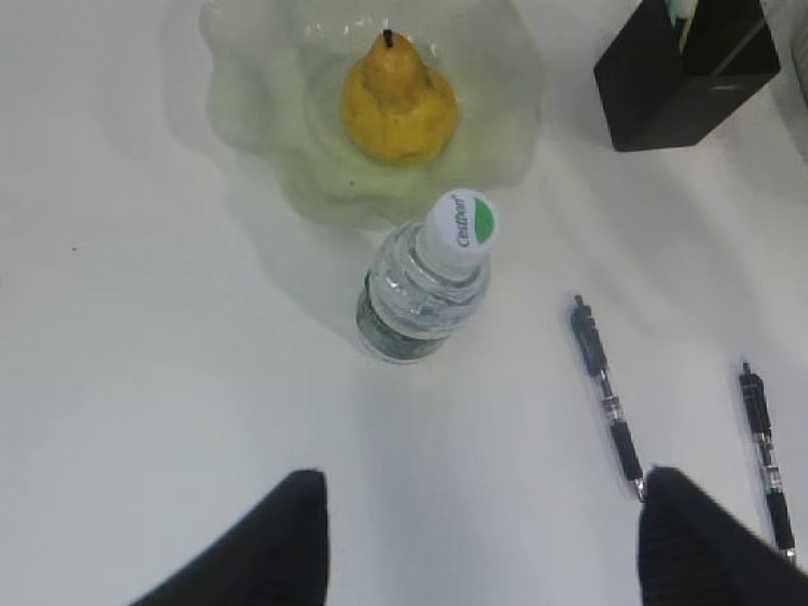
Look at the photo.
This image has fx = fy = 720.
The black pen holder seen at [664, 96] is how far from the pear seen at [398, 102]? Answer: Approx. 18.1 centimeters.
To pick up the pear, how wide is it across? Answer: Approx. 7.3 centimeters.
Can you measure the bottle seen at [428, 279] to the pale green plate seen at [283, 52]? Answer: Approx. 24.5 centimeters.
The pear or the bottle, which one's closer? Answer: The bottle.
